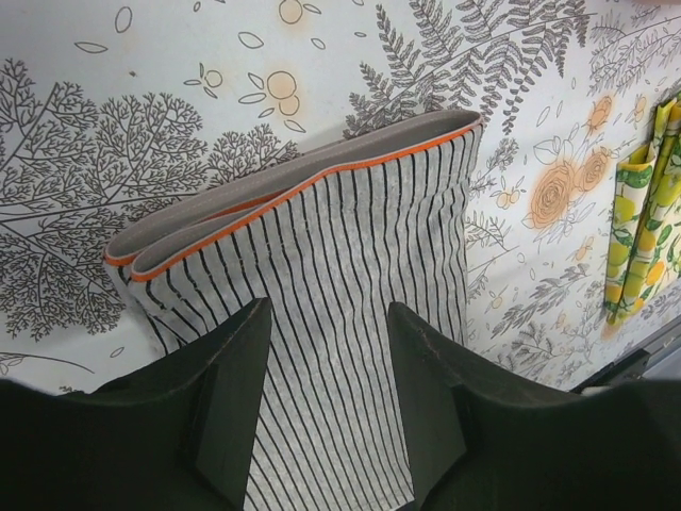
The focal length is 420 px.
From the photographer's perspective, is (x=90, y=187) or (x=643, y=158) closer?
(x=90, y=187)

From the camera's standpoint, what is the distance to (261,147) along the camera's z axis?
0.511 ft

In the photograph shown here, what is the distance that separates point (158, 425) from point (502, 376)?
6.2 cm

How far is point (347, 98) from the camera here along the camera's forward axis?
16.5 cm

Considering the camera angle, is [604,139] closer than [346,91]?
No

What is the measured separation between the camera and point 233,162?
0.501 ft

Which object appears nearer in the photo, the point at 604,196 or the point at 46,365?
the point at 46,365

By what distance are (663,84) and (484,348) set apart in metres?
0.213

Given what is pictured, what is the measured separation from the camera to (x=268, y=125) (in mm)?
154

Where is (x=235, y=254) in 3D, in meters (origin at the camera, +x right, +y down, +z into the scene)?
(-0.034, -0.002, 0.148)

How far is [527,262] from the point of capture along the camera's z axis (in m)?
0.280

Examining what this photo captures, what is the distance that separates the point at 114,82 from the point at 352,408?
19.0 cm

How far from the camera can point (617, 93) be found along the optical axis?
25.4cm

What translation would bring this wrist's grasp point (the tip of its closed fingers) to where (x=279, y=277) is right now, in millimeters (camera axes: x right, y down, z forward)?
(-20, -11, 17)

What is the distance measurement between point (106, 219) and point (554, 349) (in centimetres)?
36.1

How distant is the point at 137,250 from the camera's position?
0.134 m

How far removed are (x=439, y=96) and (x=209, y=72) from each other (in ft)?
0.339

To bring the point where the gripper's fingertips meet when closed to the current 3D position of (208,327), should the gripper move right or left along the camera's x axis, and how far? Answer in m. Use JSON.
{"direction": "left", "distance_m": 0.046}

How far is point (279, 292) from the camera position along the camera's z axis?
0.558 ft

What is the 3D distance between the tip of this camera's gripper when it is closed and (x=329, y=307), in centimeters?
4.0

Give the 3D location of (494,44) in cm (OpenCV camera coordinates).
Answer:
(7.5, -9.9, 19.1)

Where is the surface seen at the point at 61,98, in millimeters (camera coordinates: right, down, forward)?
(-79, -47, 120)

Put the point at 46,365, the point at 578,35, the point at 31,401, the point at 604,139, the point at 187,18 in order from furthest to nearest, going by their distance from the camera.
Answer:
the point at 604,139, the point at 578,35, the point at 46,365, the point at 187,18, the point at 31,401

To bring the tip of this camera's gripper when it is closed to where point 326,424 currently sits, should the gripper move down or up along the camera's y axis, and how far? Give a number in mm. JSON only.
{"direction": "down", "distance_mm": 72}

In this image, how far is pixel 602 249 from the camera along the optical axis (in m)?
0.328

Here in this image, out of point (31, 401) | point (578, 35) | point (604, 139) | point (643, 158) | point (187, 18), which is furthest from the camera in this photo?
point (643, 158)

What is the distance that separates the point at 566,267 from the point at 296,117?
25.0cm
